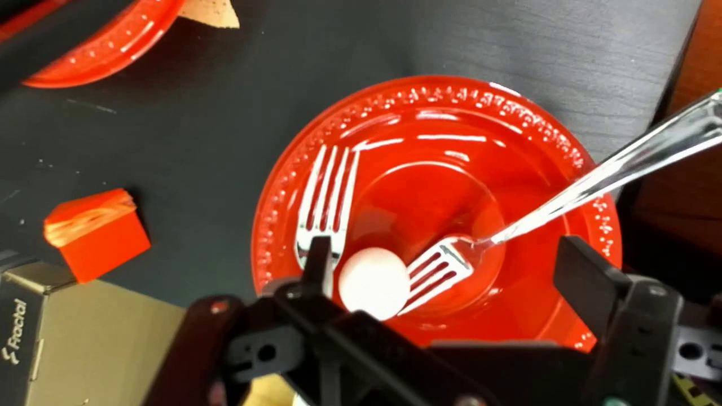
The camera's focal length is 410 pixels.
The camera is 24.3cm above the tabletop.
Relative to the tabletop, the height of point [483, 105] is 5.0cm.
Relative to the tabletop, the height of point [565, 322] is 4.0cm.
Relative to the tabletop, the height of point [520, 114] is 5.0cm.
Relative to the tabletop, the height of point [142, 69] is 0.0cm.
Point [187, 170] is 0.0cm above the tabletop.
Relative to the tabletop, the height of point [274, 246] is 5.4cm.
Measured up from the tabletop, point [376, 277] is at 2.7cm.
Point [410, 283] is 1.7cm above the tabletop.
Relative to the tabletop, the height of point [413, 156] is 1.6cm.
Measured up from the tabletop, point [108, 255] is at 2.7cm.
